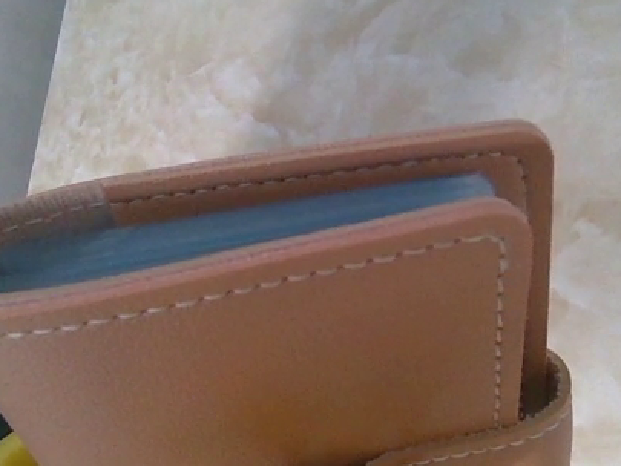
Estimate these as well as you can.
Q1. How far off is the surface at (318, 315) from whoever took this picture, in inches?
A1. Maybe 2.7 in.

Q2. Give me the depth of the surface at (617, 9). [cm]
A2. Roughly 22.4 cm.

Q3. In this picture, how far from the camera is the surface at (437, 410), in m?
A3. Estimated at 0.080 m.

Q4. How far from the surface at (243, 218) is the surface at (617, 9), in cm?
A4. Around 21.1 cm.

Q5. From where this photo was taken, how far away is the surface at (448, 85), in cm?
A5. The depth is 26.9 cm.

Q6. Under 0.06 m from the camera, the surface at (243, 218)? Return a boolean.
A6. false

